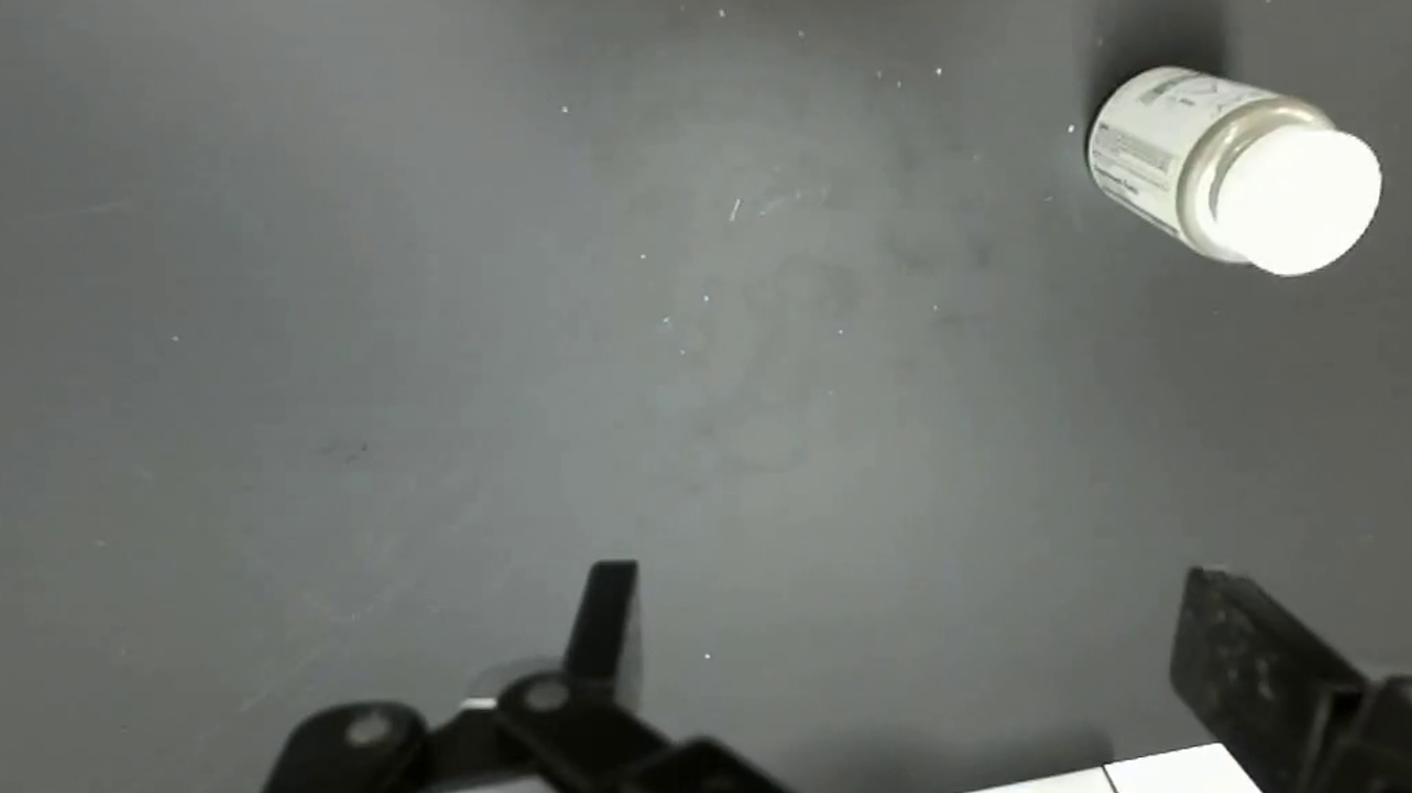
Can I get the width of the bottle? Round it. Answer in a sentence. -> For the bottle, the width is 5 centimetres.
